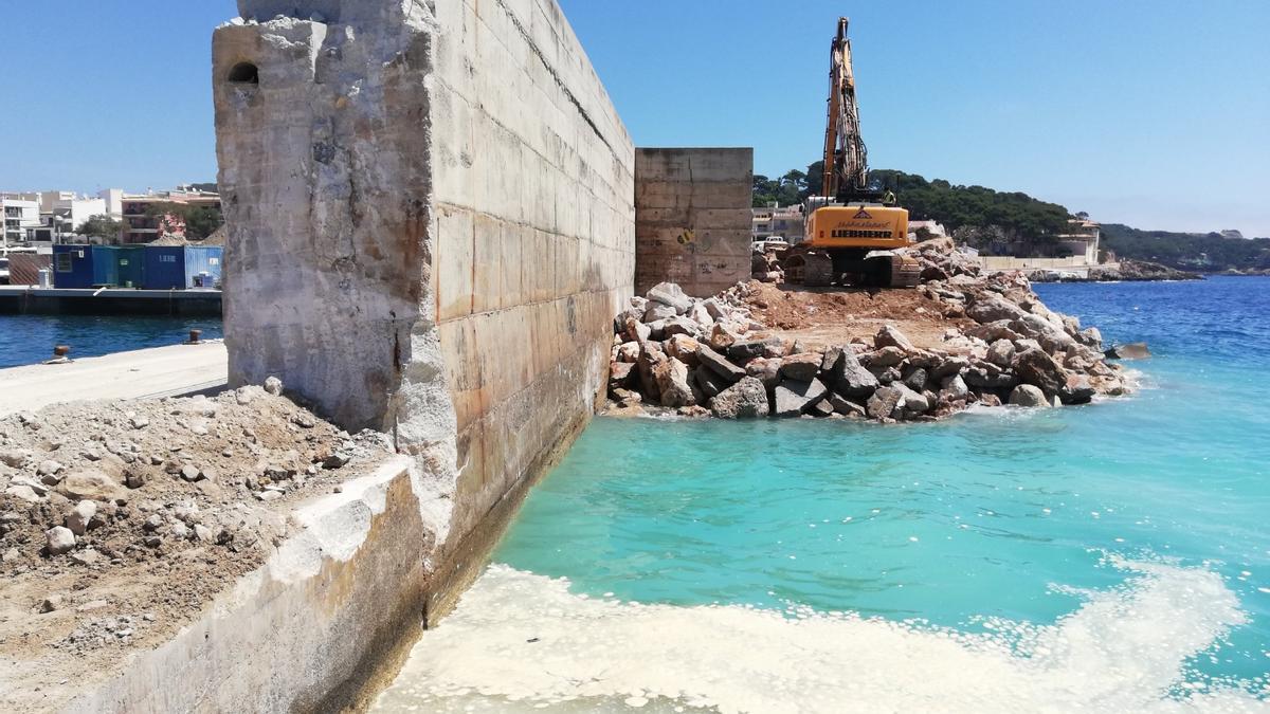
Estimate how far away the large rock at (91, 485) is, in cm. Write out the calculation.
Endpoints: (55, 486), (127, 490)
Actual size ≈ 23.7 cm
Size in pixels = √((127 − 55)² + (490 − 486)²) = 72 px
Focal length ≈ 850 px
Depth = focal length × actual size / size in pixels = 850 × 23.7 / 72 = 279.8 cm
